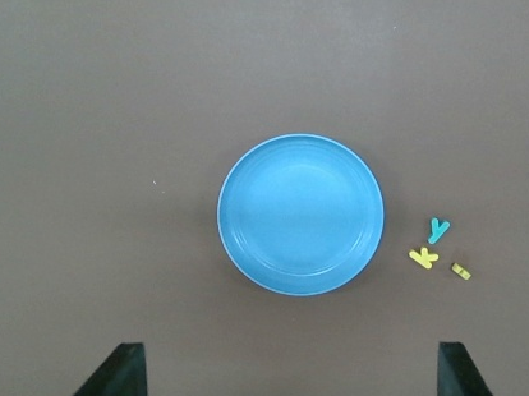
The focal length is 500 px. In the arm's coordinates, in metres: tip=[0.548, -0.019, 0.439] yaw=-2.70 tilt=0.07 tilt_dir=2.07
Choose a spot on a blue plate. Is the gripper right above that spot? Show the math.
Blue plate: pixel (299, 199)
Going straight down, the gripper lands at: (314, 159)
Offset right in the image: about -0.020 m
Offset up in the image: about -0.050 m
Image right, in the arm's axes = (cos(yaw), sin(yaw)) = (cos(-2.70), sin(-2.70)) = (-0.904, -0.427)
Image up, in the arm's axes = (-sin(yaw), cos(yaw)) = (0.427, -0.904)
Move = offset right * image right + offset up * image up = -0.020 * (-0.904, -0.427) + (-0.050) * (0.427, -0.904) = (-0.003, 0.054) m
Goal = tip + move = (0.548, -0.019) + (-0.003, 0.054) = (0.545, 0.035) m
Length of the move = sqrt((-0.003)^2 + 0.054^2) = 0.054 m
Lined up (within 0.02 m)? 0.054 >= 0.02, so no
